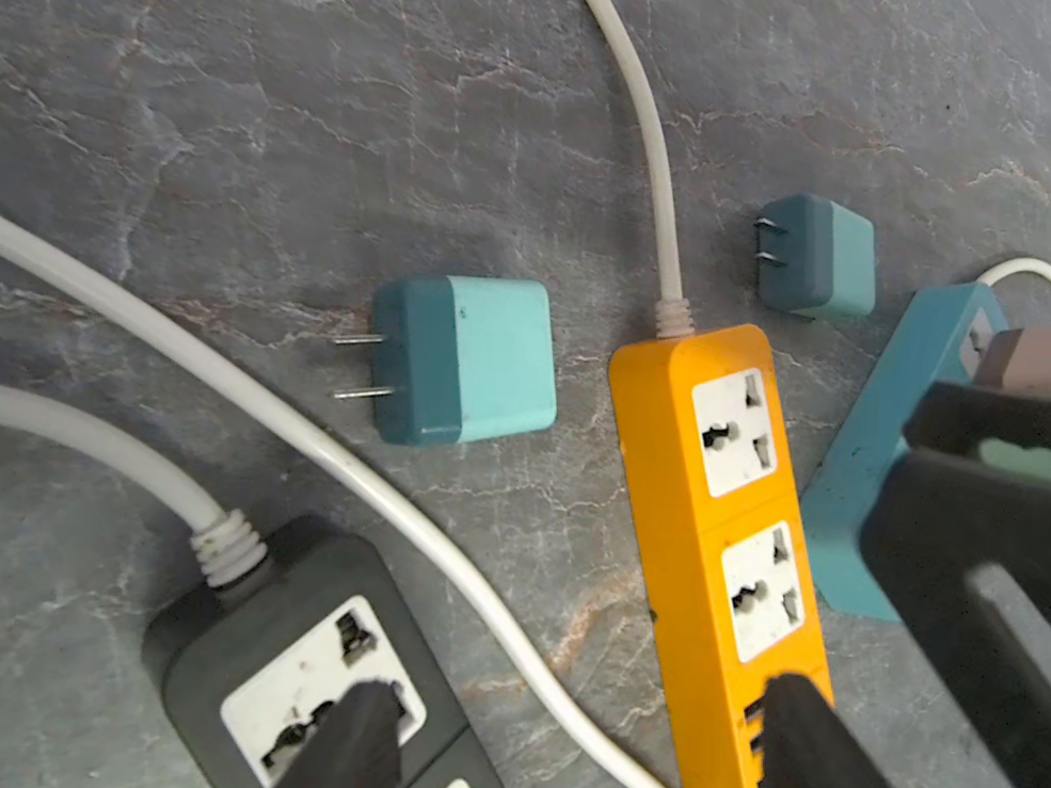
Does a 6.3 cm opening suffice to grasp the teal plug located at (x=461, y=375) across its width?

yes

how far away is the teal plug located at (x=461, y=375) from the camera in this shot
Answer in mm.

~187 mm

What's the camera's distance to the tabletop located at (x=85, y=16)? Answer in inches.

~6.8 in

